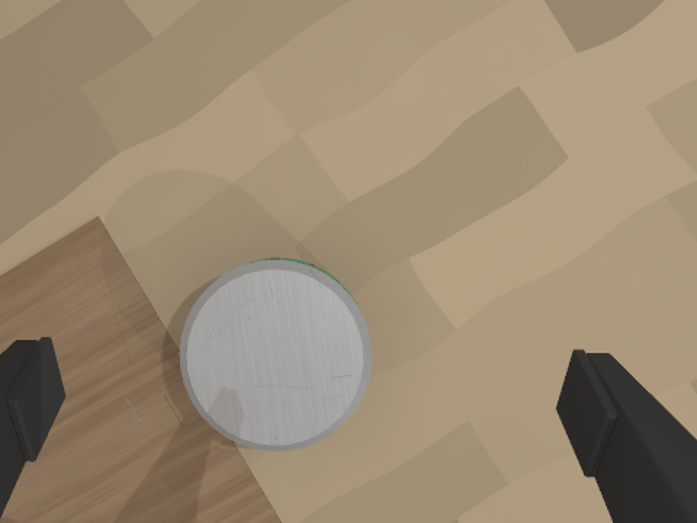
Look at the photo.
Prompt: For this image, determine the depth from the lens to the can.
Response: 11.1 inches

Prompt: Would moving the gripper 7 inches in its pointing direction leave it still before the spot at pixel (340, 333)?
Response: no

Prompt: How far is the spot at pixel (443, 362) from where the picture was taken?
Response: 12.3 inches

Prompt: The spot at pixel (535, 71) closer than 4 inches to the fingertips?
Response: no

